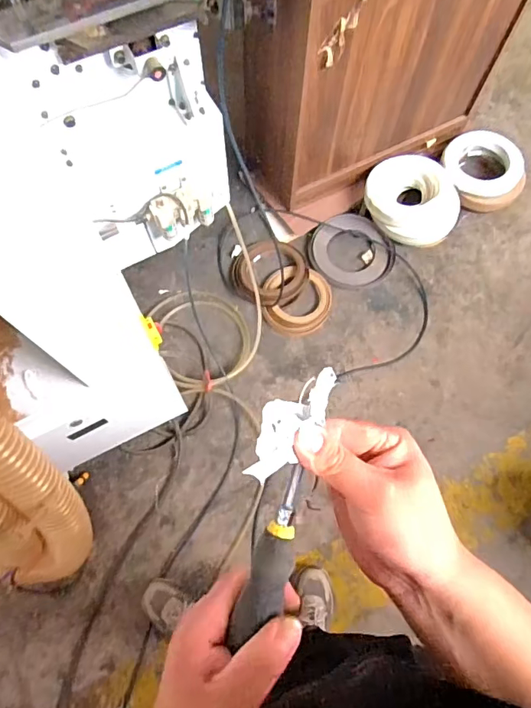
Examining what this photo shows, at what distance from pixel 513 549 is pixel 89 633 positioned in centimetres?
125.8

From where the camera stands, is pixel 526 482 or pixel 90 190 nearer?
pixel 90 190

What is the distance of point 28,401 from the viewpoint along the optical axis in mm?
971

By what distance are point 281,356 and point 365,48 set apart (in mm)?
930

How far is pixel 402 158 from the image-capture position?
1759 millimetres

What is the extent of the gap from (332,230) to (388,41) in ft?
2.03

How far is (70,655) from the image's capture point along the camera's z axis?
4.326ft

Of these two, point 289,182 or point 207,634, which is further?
point 289,182

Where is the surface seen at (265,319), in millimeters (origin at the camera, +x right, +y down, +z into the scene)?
(1, -120, 1631)

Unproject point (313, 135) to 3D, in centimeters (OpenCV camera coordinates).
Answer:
(14.9, -68.0, 147.7)

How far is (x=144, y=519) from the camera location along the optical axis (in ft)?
4.73

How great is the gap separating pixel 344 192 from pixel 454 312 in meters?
0.62

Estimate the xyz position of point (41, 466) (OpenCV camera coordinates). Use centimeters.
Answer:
(-45.0, 22.7, 95.3)

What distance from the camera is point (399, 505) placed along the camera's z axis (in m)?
0.29

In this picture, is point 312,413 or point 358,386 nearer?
point 312,413

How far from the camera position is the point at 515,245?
181.5cm

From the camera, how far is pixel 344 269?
5.771ft

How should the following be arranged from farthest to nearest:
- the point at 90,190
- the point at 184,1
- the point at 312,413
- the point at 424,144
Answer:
the point at 424,144 > the point at 90,190 > the point at 184,1 > the point at 312,413

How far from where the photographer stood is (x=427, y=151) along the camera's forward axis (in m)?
1.89

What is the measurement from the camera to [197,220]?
1497 mm

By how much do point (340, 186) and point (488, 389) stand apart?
0.91 m

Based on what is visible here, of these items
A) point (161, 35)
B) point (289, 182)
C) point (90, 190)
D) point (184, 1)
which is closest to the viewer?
point (184, 1)

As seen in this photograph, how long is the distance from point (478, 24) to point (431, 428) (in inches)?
50.12
